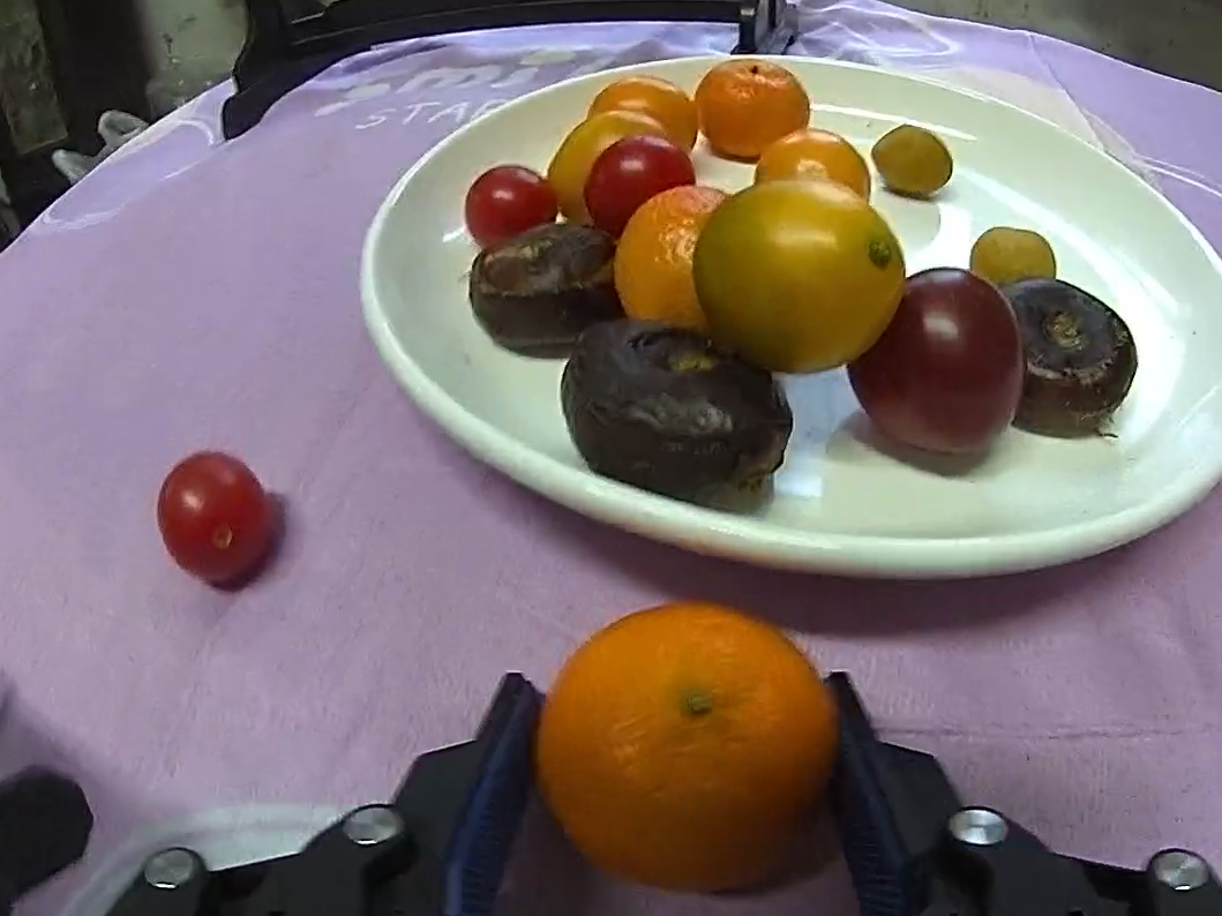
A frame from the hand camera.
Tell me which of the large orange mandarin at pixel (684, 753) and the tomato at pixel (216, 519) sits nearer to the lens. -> Pretty sure it's the large orange mandarin.
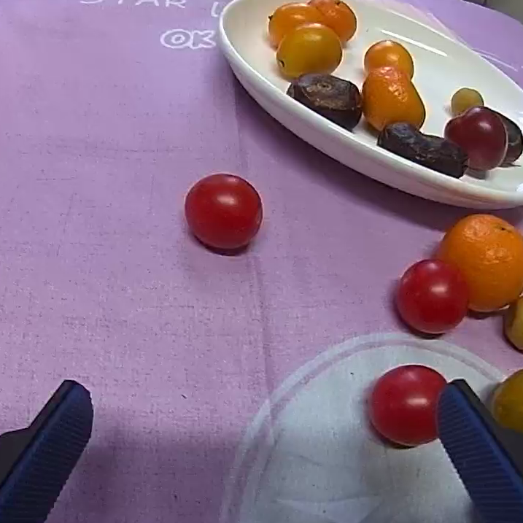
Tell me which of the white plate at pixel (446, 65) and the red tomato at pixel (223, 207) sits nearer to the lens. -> Pretty sure it's the red tomato.
